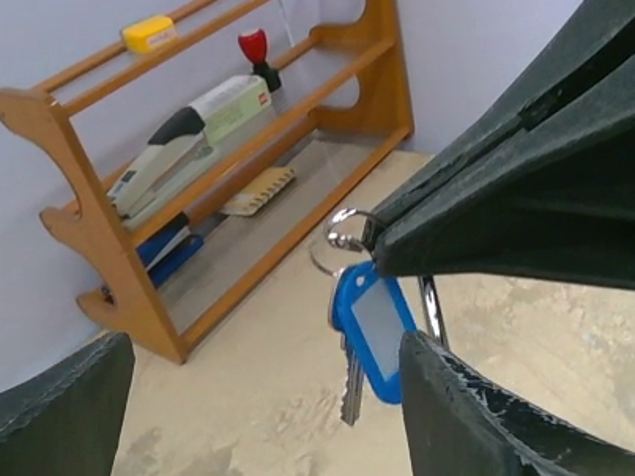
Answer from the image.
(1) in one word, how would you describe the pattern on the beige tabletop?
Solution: mottled
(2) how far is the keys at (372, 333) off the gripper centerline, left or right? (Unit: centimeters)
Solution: right: 2.9
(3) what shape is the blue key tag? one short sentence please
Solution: it's a rectangle with rounded corners.
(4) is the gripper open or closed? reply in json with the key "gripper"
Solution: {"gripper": "closed"}
